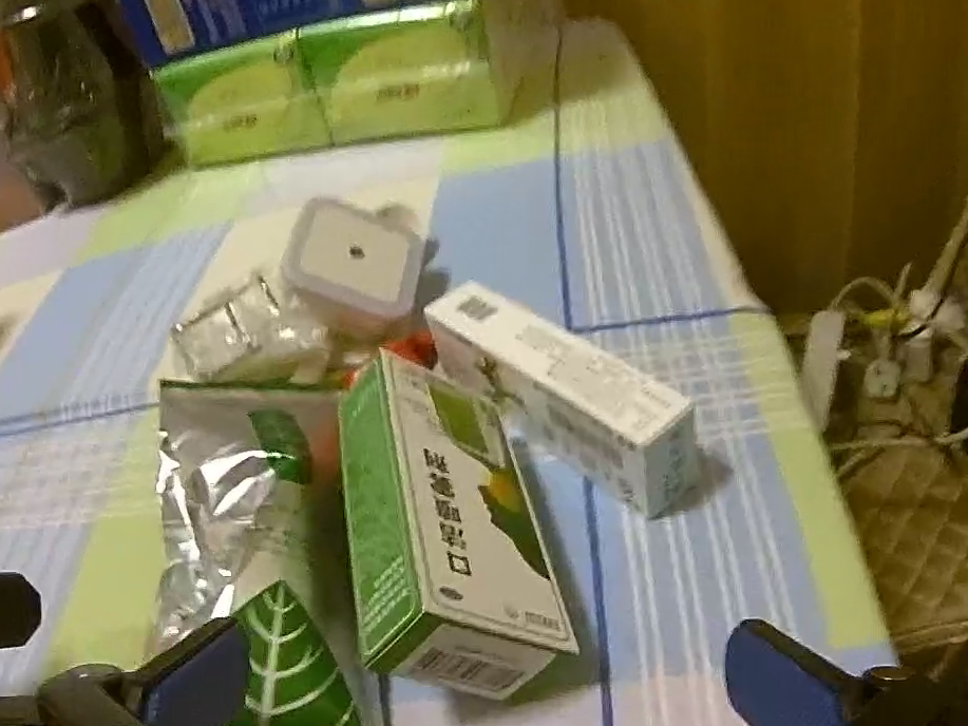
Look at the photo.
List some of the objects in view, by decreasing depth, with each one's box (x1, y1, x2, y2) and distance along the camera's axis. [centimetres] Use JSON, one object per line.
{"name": "light green tissue pack", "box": [152, 32, 330, 165], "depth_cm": 52.9}
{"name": "white square plastic case", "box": [282, 197, 424, 341], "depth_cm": 36.1}
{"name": "clear plastic wrapped packet", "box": [172, 271, 333, 383], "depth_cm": 33.2}
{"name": "white rectangular box", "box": [425, 283, 699, 516], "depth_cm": 25.7}
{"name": "green and white box", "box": [341, 352, 578, 699], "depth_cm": 20.8}

